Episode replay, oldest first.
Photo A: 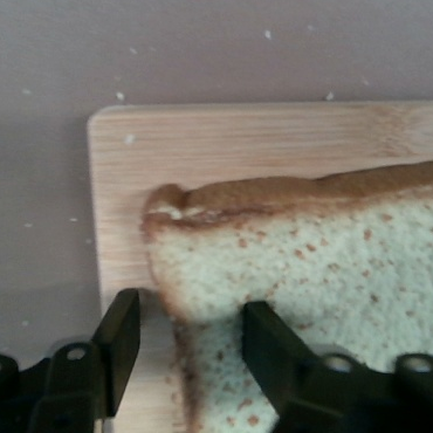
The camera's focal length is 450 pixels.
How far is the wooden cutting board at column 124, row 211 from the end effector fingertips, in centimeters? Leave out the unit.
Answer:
4.8
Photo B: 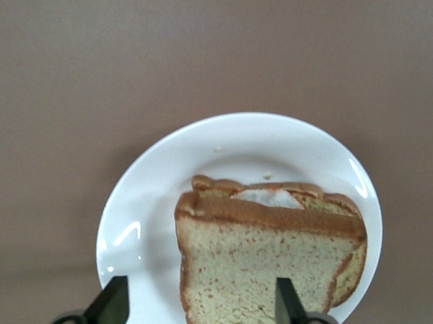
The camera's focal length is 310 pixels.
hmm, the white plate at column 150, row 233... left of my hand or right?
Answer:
left
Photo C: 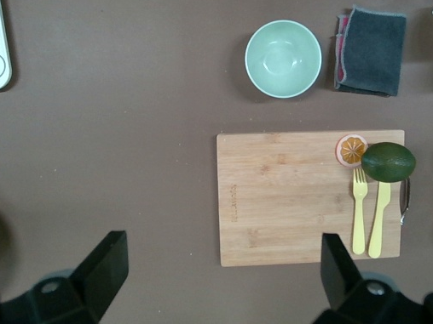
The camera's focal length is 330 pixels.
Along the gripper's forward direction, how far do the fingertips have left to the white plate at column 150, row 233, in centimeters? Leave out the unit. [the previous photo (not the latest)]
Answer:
8.8
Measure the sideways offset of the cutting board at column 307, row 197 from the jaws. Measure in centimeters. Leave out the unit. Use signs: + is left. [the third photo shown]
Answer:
-11.6
